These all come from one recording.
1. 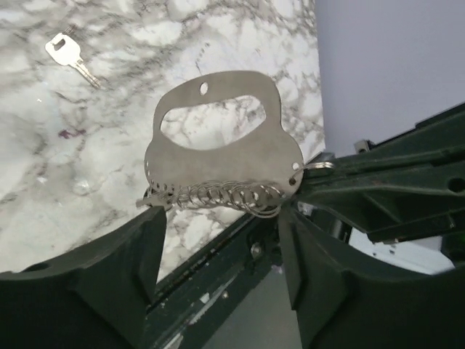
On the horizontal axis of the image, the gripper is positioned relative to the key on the right.
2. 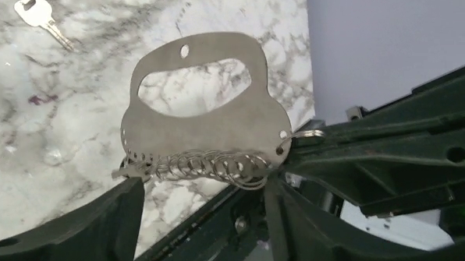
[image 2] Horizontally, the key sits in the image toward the left.
